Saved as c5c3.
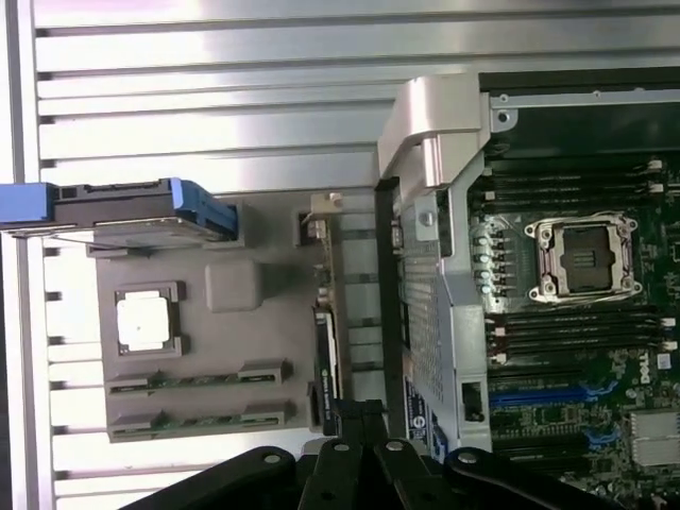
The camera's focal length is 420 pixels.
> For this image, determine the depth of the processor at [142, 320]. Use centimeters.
35.3 centimetres
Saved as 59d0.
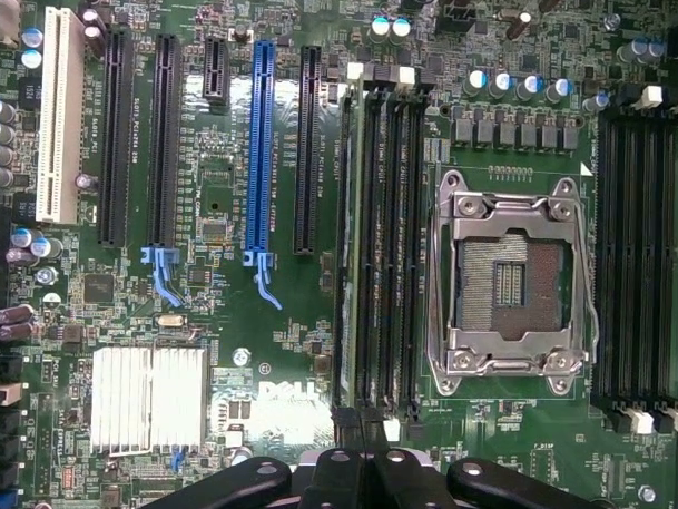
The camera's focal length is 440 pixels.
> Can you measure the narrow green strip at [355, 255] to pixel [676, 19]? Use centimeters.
20.7 centimetres
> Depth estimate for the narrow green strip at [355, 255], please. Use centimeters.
17.7 centimetres
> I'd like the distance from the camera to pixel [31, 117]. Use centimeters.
18.7 centimetres
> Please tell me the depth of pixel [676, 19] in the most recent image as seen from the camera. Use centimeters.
22.2 centimetres
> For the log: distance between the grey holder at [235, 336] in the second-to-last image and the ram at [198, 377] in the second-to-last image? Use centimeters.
4.7 centimetres
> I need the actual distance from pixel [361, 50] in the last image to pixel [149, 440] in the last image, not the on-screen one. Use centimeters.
19.7 centimetres
